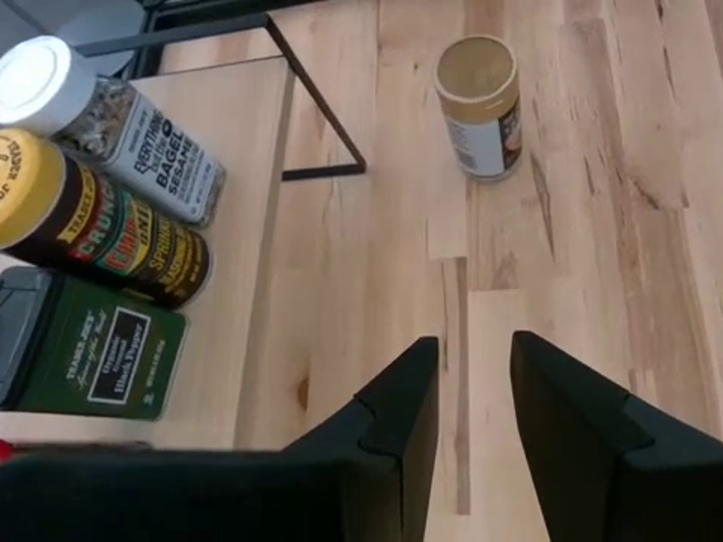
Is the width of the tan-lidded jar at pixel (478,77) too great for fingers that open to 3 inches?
no

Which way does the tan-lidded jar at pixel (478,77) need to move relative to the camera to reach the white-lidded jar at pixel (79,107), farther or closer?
closer

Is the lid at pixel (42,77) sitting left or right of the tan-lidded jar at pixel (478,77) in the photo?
left

